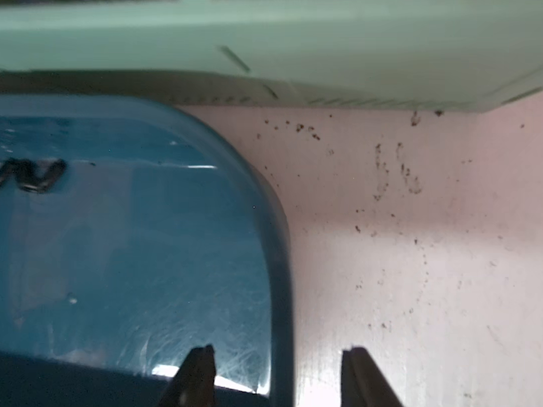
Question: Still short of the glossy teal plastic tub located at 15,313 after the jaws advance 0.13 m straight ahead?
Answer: no

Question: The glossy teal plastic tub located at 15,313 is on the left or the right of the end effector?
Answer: Left for the glossy teal plastic tub located at 15,313.

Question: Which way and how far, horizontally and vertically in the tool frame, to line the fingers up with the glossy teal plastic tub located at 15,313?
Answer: To line the gripper up with the glossy teal plastic tub located at 15,313 in its own frame, it should move 0.141 m left and 0.050 m down.

